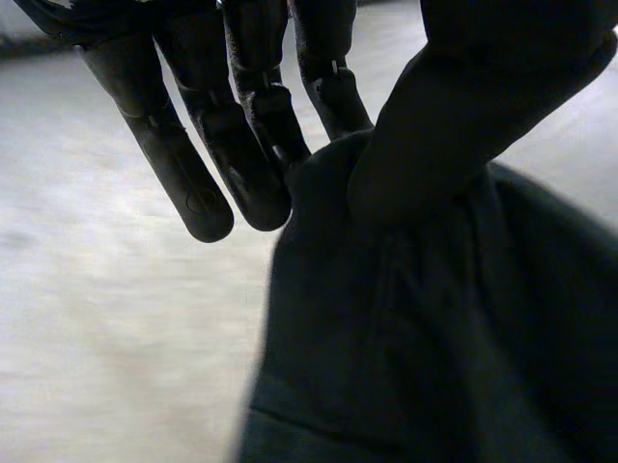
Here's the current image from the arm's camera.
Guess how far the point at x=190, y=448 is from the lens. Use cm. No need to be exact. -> 52 cm, roughly.
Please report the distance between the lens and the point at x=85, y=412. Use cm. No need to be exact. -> That's 53 cm.
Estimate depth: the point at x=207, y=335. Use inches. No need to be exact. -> Around 25 in.
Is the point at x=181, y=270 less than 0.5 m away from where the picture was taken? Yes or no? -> no
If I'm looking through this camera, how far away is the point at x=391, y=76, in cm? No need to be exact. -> Depth: 154 cm.
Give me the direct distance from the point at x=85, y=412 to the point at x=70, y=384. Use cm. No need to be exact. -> The distance is about 5 cm.
